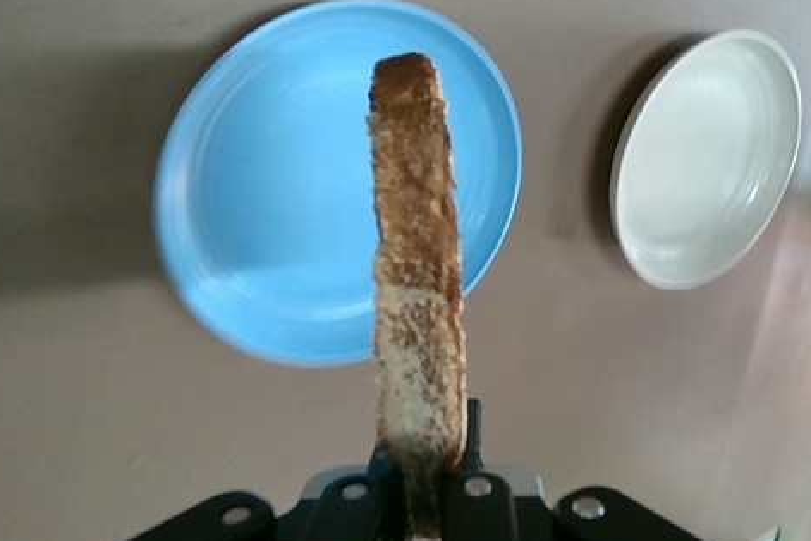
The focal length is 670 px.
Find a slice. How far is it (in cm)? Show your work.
Location: (420, 291)
Edges: (407, 54), (427, 536)
Span in pixels = √((427 - 407)² + (536 - 54)²) = 482 px
Actual span ≈ 9.7 cm
Depth = focal length × actual span / span in pixels = 670 × 9.7 / 482 = 13.5 cm
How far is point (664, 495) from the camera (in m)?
0.665
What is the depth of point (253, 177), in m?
0.337
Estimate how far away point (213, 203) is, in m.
0.327
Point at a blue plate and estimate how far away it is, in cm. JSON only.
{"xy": [262, 189], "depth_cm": 34.1}
